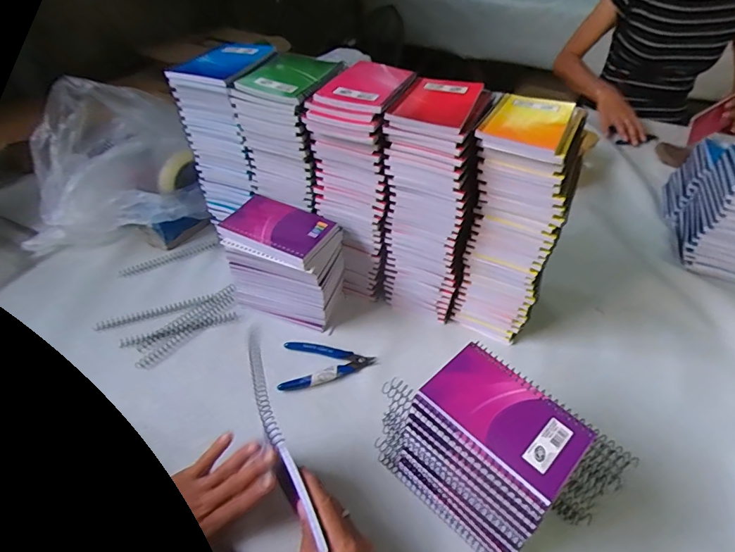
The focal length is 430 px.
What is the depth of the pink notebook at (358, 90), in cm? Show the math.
Opposite edges: (313, 99), (415, 76)
Real size ≈ 12.5 cm
Apparent size = √((415 - 313)² + (99 - 76)²) = 105 px
Distance from the camera = focal length × real size / apparent size = 430 × 12.5 / 105 = 51.2 cm
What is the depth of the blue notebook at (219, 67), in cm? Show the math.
Opposite edges: (164, 73), (275, 50)
Real size ≈ 14.5 cm
Apparent size = √((275 - 164)² + (73 - 50)²) = 113 px
Distance from the camera = focal length × real size / apparent size = 430 × 14.5 / 113 = 55.2 cm
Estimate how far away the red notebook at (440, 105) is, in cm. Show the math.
Opposite edges: (385, 113), (467, 120)
Real size ≈ 9.3 cm
Apparent size = √((467 - 385)² + (120 - 113)²) = 82 px
Distance from the camera = focal length × real size / apparent size = 430 × 9.3 / 82 = 48.8 cm
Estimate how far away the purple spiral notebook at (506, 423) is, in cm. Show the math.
Opposite edges: (446, 364), (573, 470)
Real size ≈ 14.4 cm
Apparent size = √((573 - 446)² + (470 - 364)²) = 165 px
Distance from the camera = focal length × real size / apparent size = 430 × 14.4 / 165 = 37.5 cm
